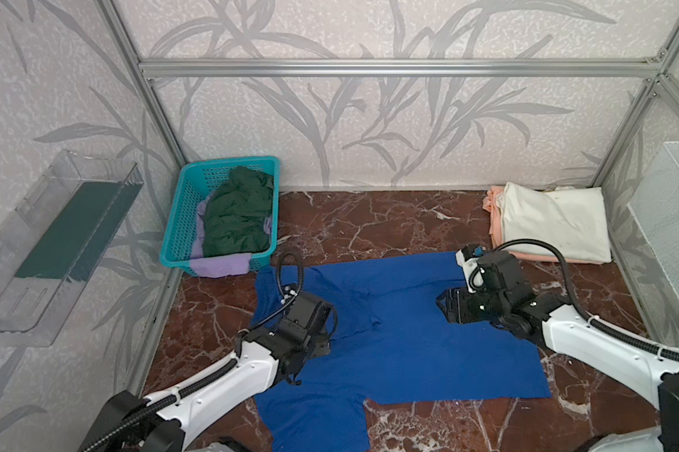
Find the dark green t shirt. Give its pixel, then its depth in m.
(237, 213), 1.087 m
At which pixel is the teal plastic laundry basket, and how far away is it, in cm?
(195, 179), 117.7 cm
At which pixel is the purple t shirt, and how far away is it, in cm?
(215, 266), 94.5 cm
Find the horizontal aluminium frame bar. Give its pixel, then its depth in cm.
(616, 68), 96.6 cm
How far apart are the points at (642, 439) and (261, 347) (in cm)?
52.3
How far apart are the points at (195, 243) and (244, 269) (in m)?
0.22
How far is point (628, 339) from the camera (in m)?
0.51
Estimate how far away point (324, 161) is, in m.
1.22
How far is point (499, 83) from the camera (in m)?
1.04
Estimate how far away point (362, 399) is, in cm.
85.3
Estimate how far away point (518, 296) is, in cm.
68.6
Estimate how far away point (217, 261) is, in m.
0.97
